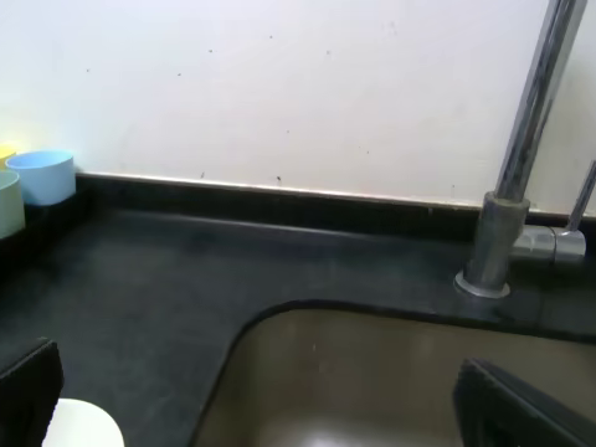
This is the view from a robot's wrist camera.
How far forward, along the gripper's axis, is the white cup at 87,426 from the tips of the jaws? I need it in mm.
About 93 millimeters.
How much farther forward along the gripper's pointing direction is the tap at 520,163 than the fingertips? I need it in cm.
About 26.5 centimeters.
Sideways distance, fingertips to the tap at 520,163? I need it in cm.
Right: 22.0 centimeters.
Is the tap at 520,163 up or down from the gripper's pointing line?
Down.
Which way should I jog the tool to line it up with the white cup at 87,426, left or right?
Left.
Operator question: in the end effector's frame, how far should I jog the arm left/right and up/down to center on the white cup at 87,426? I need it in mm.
Left: 109 millimeters and down: 154 millimeters.
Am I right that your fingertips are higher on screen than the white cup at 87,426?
Yes.
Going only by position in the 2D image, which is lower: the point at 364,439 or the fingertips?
The point at 364,439.
